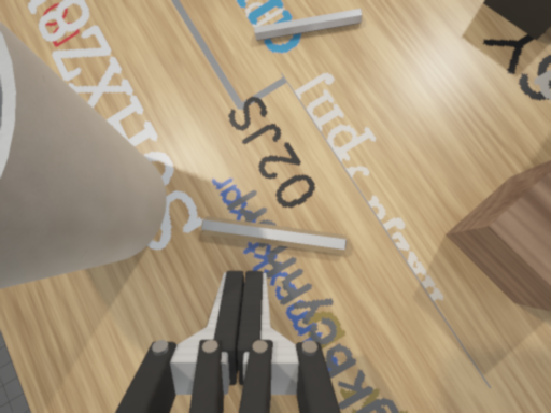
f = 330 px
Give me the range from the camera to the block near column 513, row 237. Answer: 10.5 cm
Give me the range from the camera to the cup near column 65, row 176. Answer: 8.4 cm
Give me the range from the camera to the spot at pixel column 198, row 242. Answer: 15.6 cm
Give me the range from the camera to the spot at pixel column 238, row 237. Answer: 14.9 cm
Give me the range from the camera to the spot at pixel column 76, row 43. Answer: 18.2 cm
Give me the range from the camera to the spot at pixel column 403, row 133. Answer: 15.2 cm
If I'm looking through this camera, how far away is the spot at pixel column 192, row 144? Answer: 16.5 cm
